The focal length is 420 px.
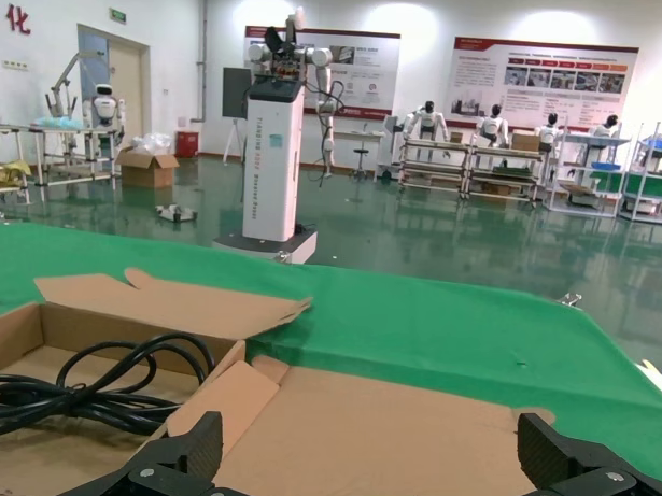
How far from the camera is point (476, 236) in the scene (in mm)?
4287

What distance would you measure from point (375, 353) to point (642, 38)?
290.66 inches

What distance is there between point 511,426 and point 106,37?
6914 mm

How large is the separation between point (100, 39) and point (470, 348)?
6.738 meters

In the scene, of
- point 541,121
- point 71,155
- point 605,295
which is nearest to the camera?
point 605,295

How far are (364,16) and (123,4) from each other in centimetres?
340.9

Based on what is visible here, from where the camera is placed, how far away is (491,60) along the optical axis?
6162 mm

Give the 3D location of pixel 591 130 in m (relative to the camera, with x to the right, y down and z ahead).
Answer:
(3.810, -1.717, 6.043)

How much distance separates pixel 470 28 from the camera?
20.127 feet

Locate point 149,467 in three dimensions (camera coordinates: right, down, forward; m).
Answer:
(-0.050, 0.060, 0.115)

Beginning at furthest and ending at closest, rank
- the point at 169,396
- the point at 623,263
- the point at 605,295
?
1. the point at 623,263
2. the point at 605,295
3. the point at 169,396

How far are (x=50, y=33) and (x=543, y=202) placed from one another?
6735 mm

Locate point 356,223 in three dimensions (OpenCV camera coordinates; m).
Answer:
(0.269, -0.257, 4.381)

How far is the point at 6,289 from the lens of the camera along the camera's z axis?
0.602 m

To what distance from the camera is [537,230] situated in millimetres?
4646

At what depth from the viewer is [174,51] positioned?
6627 mm

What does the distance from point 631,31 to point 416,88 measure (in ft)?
9.885

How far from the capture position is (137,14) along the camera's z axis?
5.983 m

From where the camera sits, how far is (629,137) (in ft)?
19.063

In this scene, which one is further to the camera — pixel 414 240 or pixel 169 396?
pixel 414 240

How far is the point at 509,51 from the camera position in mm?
6087

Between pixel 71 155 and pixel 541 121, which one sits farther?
pixel 541 121

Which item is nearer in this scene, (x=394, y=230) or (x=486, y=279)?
(x=486, y=279)
